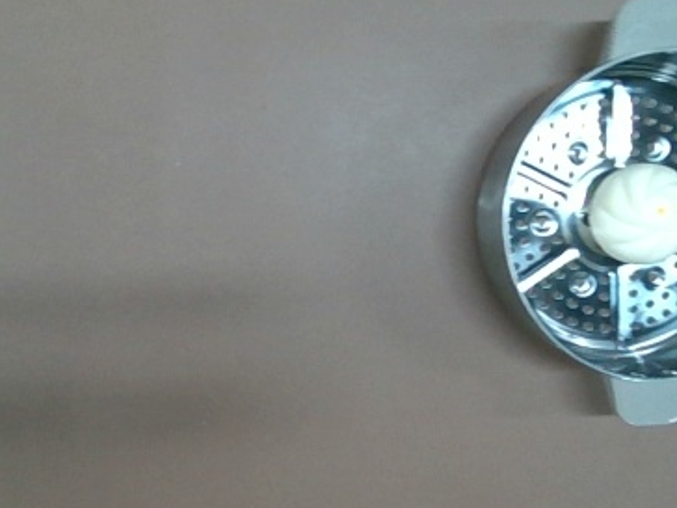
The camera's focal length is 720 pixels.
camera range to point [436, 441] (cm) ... 60.7
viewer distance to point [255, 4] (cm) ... 57.2
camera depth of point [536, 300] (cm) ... 60.4
